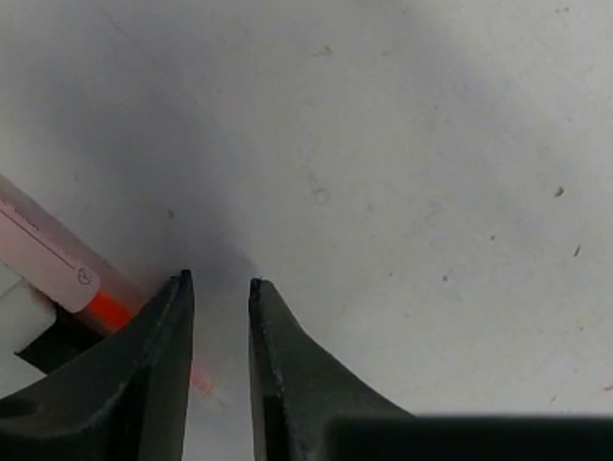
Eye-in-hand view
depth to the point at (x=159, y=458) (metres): 0.102
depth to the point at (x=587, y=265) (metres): 0.208
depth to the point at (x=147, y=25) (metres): 0.117
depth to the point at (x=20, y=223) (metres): 0.126
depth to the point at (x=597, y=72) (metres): 0.170
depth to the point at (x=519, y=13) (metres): 0.151
